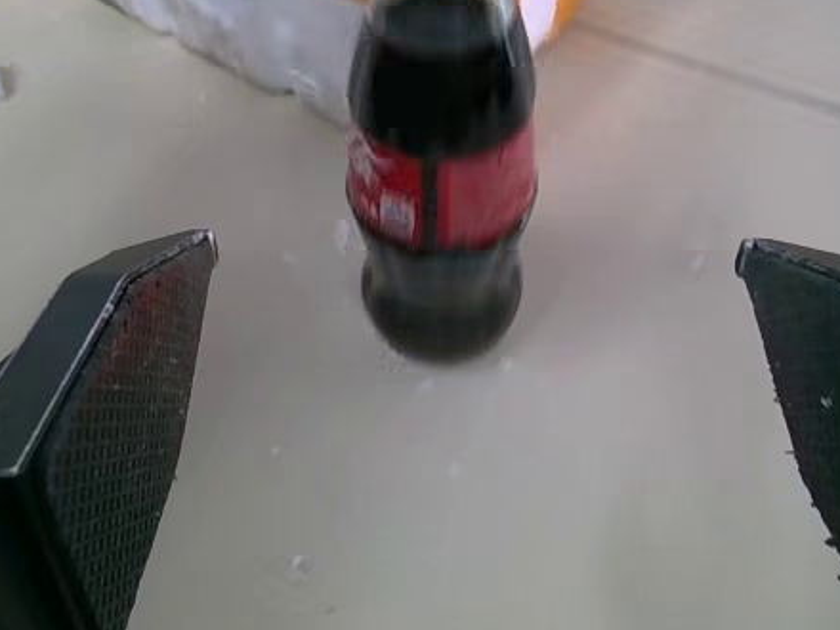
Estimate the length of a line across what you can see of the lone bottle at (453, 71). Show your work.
Physical size ≈ 4.6 cm
Opposite edges: (350, 71), (533, 71)
Size in pixels = 533 − 350 = 183 px
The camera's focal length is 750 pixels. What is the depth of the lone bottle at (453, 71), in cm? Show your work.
Depth = focal length × physical size ÷ size in pixels = 750 × 4.6 ÷ 183 = 18.9 cm
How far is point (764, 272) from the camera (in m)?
0.095
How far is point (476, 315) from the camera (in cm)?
23.6
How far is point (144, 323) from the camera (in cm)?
7.6
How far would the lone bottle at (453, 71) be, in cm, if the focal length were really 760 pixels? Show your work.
Depth = focal length × physical size ÷ size in pixels = 760 × 4.6 ÷ 183 = 19.1 cm
